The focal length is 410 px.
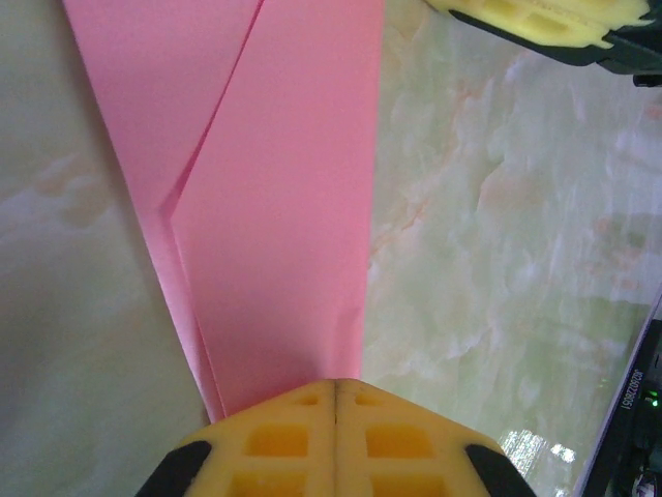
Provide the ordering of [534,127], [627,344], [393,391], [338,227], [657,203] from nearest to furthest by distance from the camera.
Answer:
[338,227]
[393,391]
[534,127]
[627,344]
[657,203]

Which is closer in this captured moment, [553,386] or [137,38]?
[137,38]

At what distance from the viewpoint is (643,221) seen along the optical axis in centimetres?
31.8

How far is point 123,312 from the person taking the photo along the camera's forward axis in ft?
0.212

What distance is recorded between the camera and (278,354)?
0.083m

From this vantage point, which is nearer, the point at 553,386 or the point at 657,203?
the point at 553,386

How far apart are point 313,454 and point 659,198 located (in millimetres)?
418

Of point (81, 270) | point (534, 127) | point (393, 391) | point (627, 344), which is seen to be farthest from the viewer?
point (627, 344)

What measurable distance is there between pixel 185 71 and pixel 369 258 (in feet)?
0.194

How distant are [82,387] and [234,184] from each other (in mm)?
40

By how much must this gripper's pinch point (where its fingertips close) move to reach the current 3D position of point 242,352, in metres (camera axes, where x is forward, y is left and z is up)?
(-0.017, 0.018, 0.010)

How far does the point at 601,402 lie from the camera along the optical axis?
27.5 cm

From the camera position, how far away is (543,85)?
0.167 meters

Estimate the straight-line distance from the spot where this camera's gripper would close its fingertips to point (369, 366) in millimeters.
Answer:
15

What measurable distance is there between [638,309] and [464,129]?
0.999 ft

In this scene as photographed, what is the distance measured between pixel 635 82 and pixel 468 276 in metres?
0.083

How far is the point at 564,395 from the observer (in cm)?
21.9

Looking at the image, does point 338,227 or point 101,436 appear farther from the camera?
point 338,227

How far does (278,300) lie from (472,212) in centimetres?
8.2

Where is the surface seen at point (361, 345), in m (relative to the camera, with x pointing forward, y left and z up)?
(0.103, -0.008, -0.024)

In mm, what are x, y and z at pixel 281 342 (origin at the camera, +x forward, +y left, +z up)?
(83, 10, -19)

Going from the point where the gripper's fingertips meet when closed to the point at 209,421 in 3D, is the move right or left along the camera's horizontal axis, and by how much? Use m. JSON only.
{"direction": "left", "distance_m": 0.024}

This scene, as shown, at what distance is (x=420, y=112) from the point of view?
112 mm

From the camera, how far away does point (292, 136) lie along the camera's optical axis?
0.081 metres

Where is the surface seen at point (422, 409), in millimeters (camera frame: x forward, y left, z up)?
(75, -17, -30)

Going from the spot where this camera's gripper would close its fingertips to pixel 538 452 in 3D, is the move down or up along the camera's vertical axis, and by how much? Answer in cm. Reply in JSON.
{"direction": "down", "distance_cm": 7.1}

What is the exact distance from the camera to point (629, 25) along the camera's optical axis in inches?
3.18
